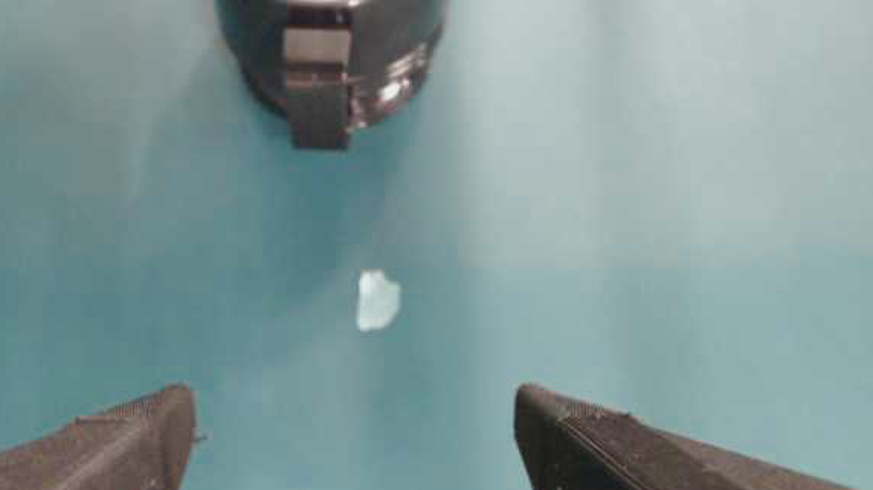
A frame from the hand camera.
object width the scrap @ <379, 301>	13 mm.
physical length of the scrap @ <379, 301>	19 mm.
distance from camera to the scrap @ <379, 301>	289 mm.
